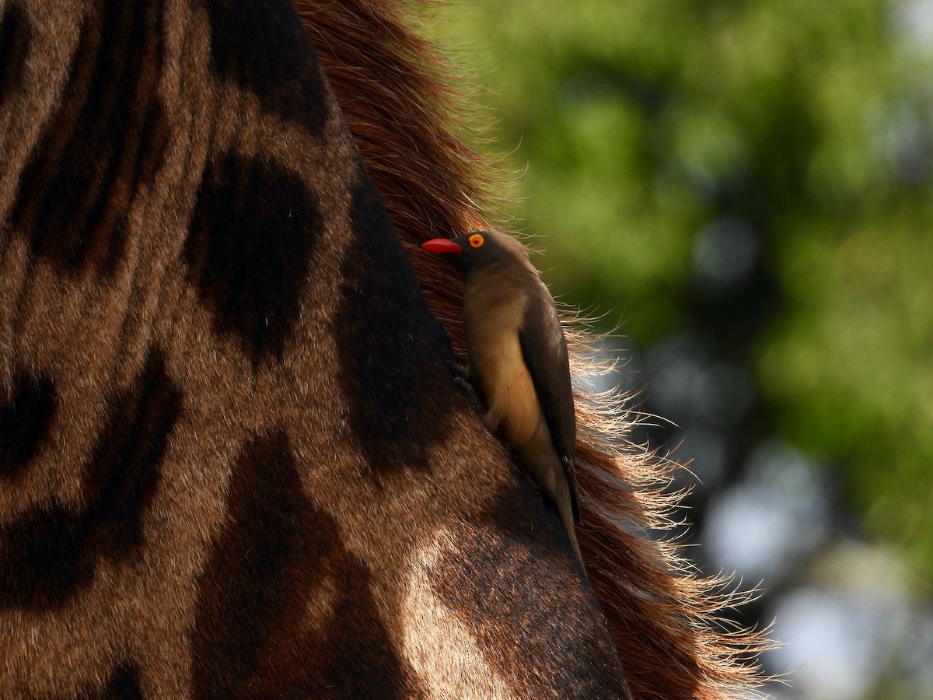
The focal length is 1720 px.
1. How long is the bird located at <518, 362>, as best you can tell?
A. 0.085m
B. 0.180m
B.
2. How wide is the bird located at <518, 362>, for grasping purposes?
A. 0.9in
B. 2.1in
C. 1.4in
B.
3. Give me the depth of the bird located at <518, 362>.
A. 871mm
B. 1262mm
A.
